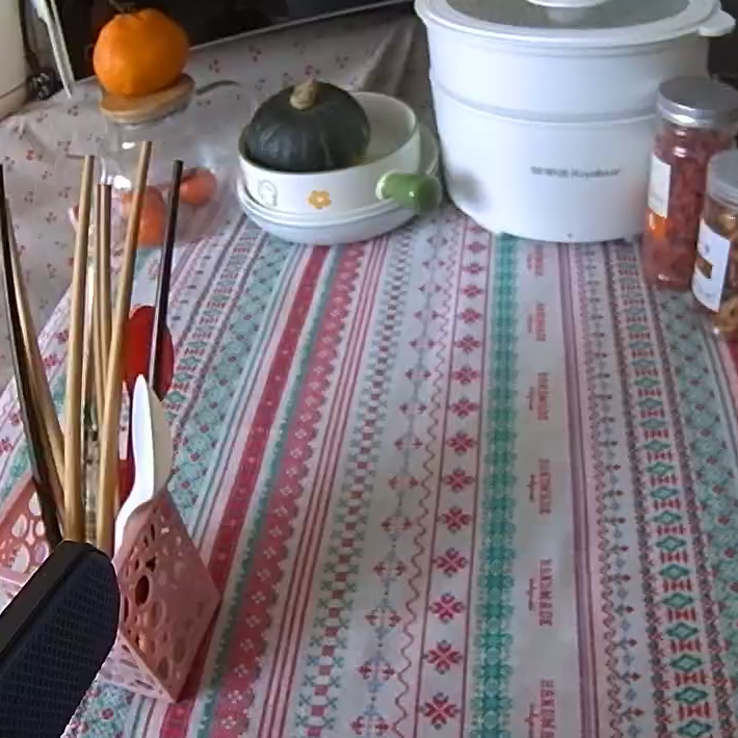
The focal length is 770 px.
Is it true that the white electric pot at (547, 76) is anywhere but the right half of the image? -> No
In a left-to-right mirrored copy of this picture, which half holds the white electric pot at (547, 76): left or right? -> Left
